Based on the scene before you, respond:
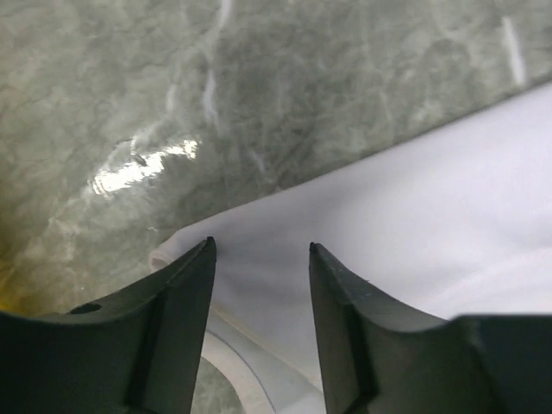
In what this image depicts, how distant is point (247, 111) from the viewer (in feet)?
0.478

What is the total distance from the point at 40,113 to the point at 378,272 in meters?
0.165

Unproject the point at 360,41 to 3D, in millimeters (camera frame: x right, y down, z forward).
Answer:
(38, -73, 146)

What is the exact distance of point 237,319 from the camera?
0.532 feet

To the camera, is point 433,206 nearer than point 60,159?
No

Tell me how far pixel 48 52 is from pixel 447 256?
0.199m

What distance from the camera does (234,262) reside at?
15.6cm

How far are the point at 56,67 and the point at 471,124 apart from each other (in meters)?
0.182

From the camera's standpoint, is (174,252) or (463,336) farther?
(174,252)

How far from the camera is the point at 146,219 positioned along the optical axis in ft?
0.490

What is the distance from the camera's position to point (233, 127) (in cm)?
14.6

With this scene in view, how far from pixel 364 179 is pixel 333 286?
0.254ft

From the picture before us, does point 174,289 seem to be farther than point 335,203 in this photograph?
No

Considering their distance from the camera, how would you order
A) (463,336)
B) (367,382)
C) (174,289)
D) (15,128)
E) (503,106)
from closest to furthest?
(463,336), (367,382), (174,289), (15,128), (503,106)

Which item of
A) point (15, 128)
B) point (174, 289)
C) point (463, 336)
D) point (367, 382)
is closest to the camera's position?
point (463, 336)

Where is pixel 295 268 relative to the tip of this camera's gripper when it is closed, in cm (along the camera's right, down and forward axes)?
(1.6, 1.1, 1.2)

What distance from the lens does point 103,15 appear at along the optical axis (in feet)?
0.425

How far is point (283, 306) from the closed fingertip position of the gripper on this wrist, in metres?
0.034

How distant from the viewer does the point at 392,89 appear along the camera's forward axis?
0.153m

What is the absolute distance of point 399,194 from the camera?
0.527ft

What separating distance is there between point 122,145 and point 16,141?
0.133 feet

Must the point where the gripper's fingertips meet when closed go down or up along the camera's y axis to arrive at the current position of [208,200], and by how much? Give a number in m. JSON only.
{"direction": "up", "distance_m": 0.022}

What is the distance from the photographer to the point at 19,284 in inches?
5.81

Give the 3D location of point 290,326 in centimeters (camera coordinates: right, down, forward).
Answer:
(0.8, 5.8, 16.7)

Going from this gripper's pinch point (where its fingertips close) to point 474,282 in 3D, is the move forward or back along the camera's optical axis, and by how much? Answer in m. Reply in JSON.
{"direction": "forward", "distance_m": 0.026}

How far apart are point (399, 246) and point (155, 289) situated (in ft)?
0.396

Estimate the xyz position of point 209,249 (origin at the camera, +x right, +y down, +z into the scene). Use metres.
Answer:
(-0.026, 0.016, 0.134)
